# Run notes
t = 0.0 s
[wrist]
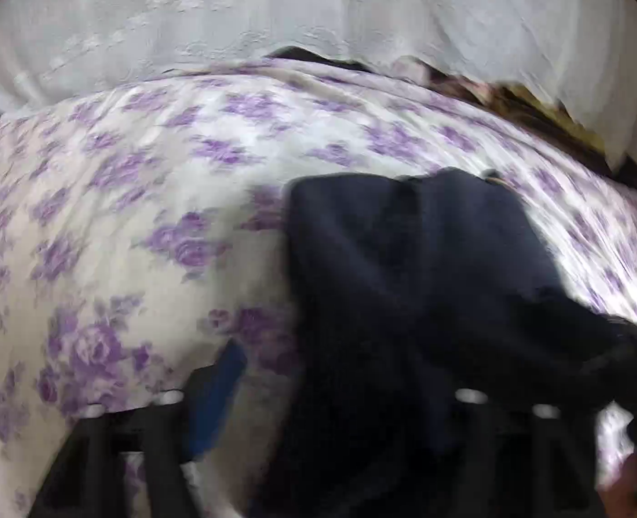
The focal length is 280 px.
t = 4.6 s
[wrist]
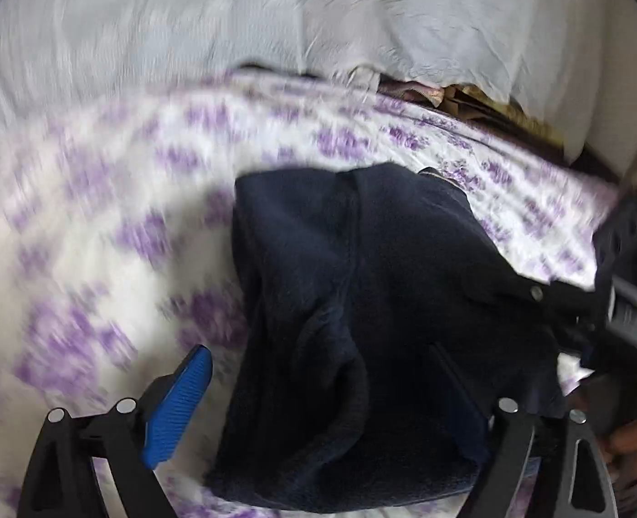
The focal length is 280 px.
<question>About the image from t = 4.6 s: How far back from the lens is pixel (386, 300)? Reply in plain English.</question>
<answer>It's 0.124 meters away.</answer>
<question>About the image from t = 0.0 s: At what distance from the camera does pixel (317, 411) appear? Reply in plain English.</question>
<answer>I'd say 0.095 meters.</answer>
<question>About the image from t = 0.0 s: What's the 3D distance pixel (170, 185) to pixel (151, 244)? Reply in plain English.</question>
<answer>0.058 meters</answer>
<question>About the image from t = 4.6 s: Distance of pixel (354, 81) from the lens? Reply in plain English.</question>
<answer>It's roughly 0.469 meters from the lens.</answer>
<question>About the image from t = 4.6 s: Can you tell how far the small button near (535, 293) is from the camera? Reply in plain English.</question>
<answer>Its depth is about 0.092 meters.</answer>
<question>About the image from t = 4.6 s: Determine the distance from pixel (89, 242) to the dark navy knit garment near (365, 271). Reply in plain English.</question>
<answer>approx 0.172 meters</answer>
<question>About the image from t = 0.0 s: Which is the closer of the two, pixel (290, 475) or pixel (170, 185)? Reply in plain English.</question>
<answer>Pixel (290, 475) is closer.</answer>
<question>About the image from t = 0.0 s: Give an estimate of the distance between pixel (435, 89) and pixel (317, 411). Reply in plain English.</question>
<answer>That's roughly 0.574 meters.</answer>
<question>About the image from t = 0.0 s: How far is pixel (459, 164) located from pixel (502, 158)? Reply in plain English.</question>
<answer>Just about 0.084 meters.</answer>
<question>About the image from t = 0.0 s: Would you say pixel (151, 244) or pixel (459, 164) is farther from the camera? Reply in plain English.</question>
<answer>The farther one is pixel (459, 164).</answer>
